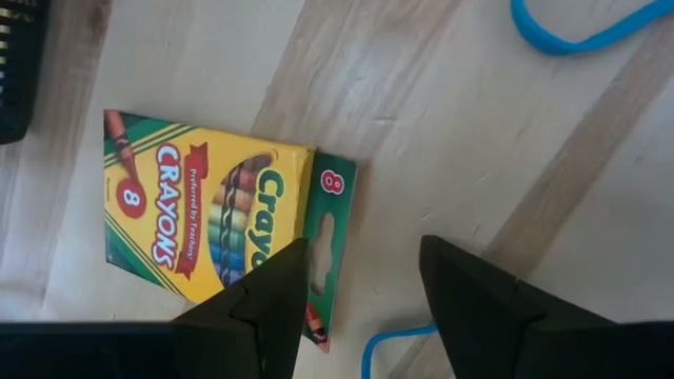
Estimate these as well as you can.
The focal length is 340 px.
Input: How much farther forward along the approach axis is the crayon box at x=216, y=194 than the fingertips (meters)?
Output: 0.018 m
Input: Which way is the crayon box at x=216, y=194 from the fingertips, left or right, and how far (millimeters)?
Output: Left by 54 mm
